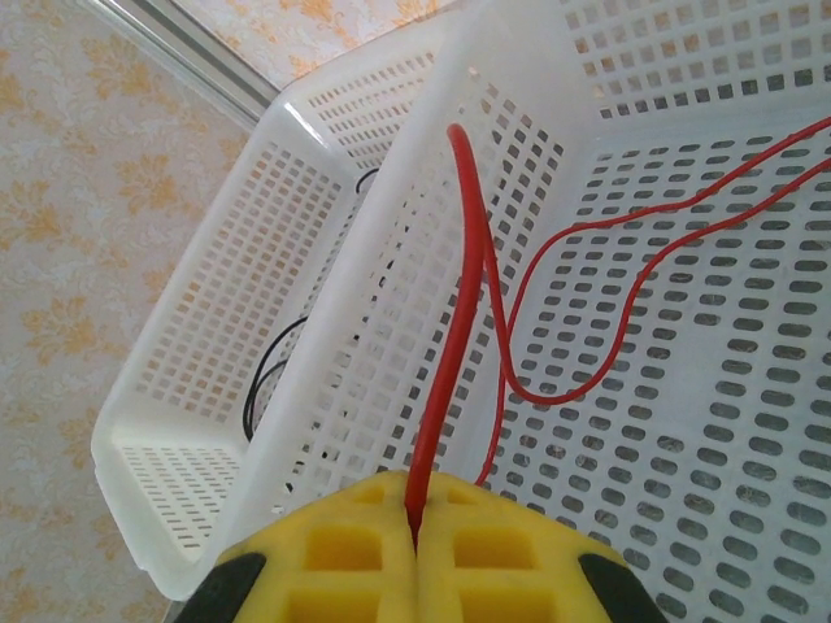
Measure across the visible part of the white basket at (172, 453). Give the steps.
Real span ≈ 36.0 cm
Opposite edges: (135, 558), (342, 57)
Span in pixels = √((342 − 135)² + (558 − 57)²) = 542 px
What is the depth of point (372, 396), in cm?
24.3
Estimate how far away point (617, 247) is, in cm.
26.4
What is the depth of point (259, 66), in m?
0.457
